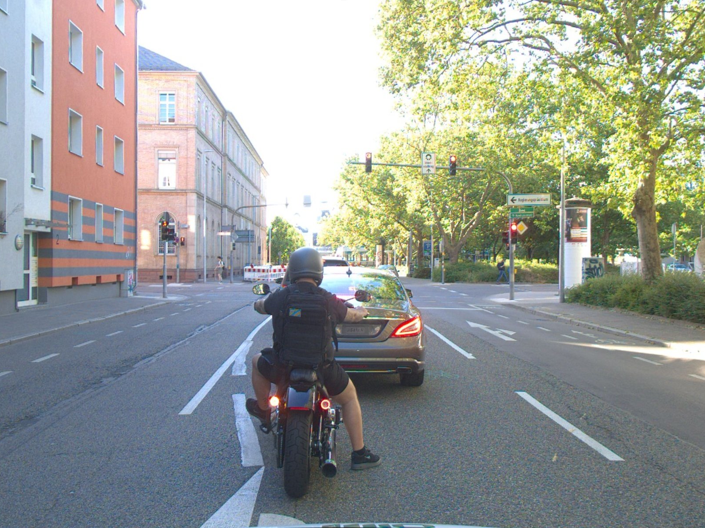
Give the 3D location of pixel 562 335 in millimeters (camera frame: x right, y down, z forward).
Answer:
(4616, 1507, 15717)

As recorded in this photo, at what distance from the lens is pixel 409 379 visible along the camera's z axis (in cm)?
879

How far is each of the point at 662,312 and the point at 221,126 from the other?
46.2 meters

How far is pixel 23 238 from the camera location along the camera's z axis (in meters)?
19.4

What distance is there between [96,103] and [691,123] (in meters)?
19.9

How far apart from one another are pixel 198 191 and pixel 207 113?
665 centimetres

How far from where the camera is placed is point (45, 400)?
26.6 ft

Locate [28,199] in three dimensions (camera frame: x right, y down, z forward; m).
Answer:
(-9.17, -1.74, 20.00)

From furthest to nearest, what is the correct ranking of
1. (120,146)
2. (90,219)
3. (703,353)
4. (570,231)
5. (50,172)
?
(570,231) → (120,146) → (90,219) → (50,172) → (703,353)

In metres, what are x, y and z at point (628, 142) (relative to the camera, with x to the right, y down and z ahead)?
(8.10, -3.41, 21.02)

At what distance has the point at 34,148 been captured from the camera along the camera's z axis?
21.0m

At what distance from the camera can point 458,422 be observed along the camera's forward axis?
6.93m

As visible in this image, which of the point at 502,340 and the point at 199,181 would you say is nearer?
the point at 502,340

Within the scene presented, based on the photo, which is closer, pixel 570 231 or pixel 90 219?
pixel 90 219

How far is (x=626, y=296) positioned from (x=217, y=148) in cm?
4259

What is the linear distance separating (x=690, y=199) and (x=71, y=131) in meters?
20.1

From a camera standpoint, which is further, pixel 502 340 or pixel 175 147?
pixel 175 147

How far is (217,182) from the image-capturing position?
57.2 meters

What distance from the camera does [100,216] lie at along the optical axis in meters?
26.5

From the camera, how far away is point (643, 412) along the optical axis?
7672mm

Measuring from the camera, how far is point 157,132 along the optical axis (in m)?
47.9

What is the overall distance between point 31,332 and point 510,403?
1117 centimetres

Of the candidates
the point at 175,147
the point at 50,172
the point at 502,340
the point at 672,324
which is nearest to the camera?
the point at 502,340
